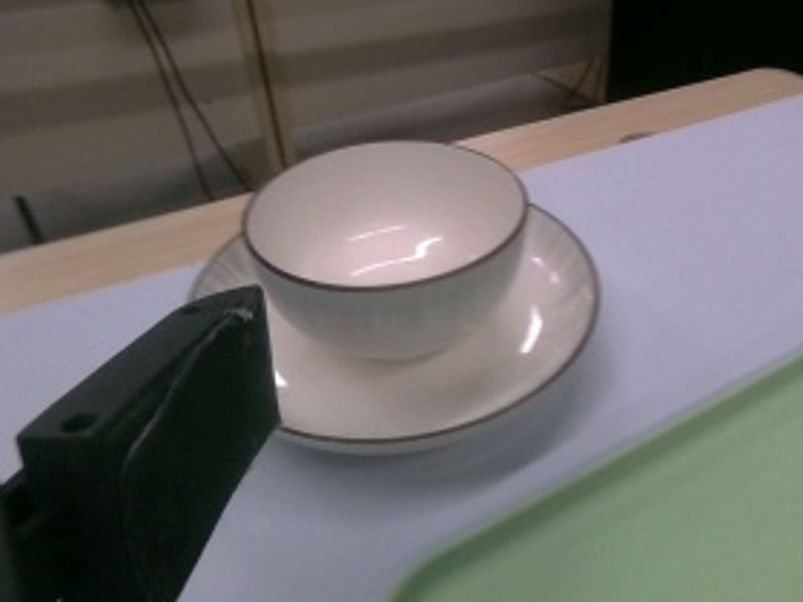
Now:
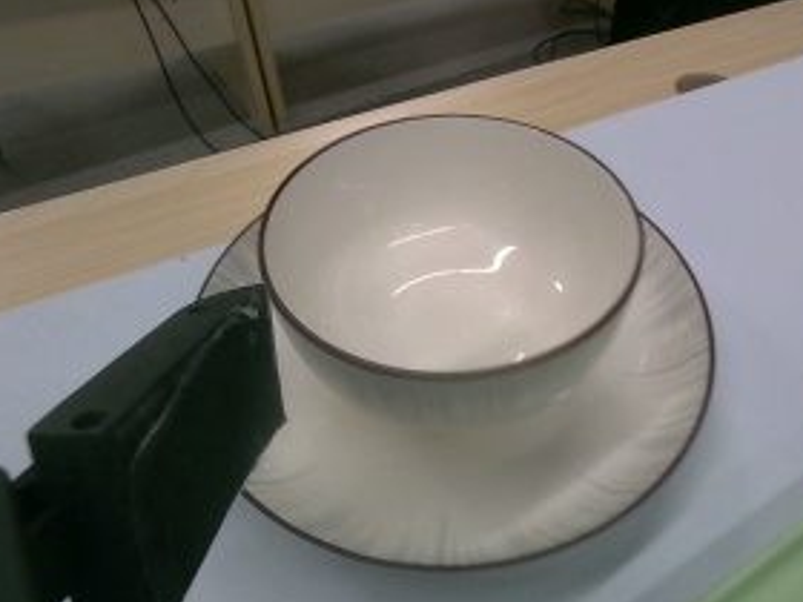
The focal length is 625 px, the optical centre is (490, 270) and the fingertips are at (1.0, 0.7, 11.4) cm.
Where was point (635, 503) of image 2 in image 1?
[526, 397]
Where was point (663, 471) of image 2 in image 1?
[547, 380]
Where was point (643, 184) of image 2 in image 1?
[575, 210]
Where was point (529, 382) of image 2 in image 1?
[429, 301]
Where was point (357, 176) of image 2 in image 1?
[321, 185]
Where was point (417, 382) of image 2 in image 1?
[343, 293]
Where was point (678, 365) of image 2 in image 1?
[571, 322]
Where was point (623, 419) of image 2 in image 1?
[527, 364]
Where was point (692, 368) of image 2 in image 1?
[580, 322]
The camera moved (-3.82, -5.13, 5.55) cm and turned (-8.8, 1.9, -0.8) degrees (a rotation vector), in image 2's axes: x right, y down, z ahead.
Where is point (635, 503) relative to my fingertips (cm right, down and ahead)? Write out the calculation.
In image 1: (526, 397)
Lens distortion: small
Corrected for the turn = (526, 397) rotated by (8.8, -1.9, 0.8) degrees = (504, 300)
Parallax in y = 300 - 503 = -203 px
Pixels from centre = 300 - 270 = 30 px
Depth = (focal length * move down - pixels from centre * move ahead) / parallax = (625 * (-5.13) - 30 * 5.55) / (-203) = (-3206.25 - 166.5) / (-203) = -3372.75 / (-203) = 16.6 cm
Right of the camera = (x - centre x) * depth / focal length = (635 - 490) * 16.6 / 625 = 3.9 cm
Down from the camera = (y - centre y) * depth / focal length = (503 - 270) * 16.6 / 625 = 6.2 cm
From the fingertips = (right, down, depth) - fingertips = (3.9, 6.2, 16.6) - (1.0, 0.7, 11.4) = (2.9, 5.5, 5.2) cm
Between the fingers? no
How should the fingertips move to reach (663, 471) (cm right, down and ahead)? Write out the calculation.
In image 1: (547, 380)
Lens distortion: small
Corrected for the turn = (547, 380) rotated by (8.8, -1.9, 0.8) degrees = (525, 283)
Parallax in y = 283 - 471 = -188 px
Pixels from centre = 283 - 270 = 13 px
Depth = (focal length * move down - pixels from centre * move ahead) / parallax = (625 * (-5.13) - 13 * 5.55) / (-188) = (-3206.25 - 72.15) / (-188) = -3278.4 / (-188) = 17.4 cm
Right of the camera = (x - centre x) * depth / focal length = (663 - 490) * 17.4 / 625 = 4.8 cm
Down from the camera = (y - centre y) * depth / focal length = (471 - 270) * 17.4 / 625 = 5.6 cm
From the fingertips = (right, down, depth) - fingertips = (4.8, 5.6, 17.4) - (1.0, 0.7, 11.4) = (3.8, 4.9, 6.0) cm
Between the fingers? no
